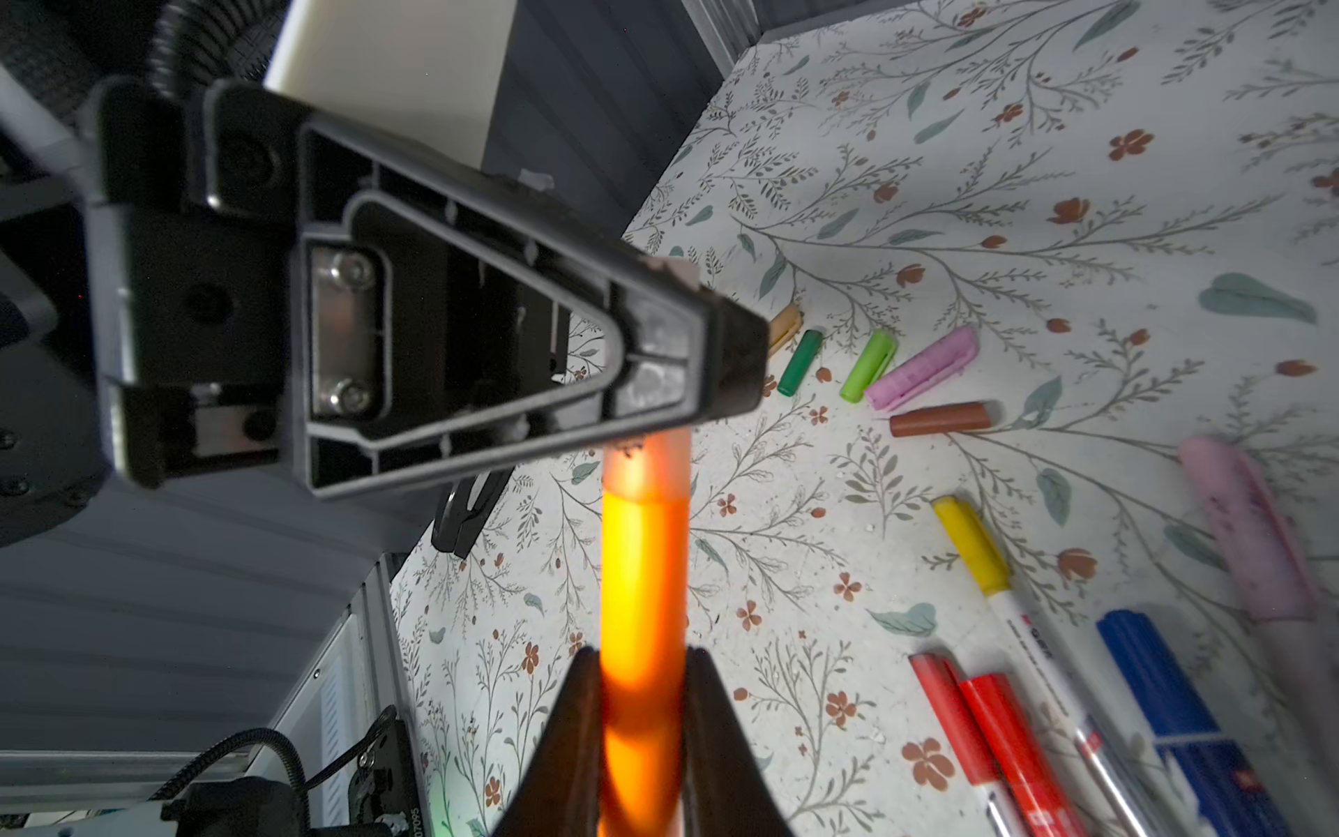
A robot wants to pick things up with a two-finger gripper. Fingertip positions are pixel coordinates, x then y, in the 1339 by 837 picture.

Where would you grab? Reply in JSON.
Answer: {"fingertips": [[863, 442], [1027, 403]]}

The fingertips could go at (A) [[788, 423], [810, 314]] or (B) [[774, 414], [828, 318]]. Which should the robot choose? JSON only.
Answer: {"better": "B", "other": "blocked"}

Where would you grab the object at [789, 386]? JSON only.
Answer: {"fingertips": [[782, 360], [823, 372]]}

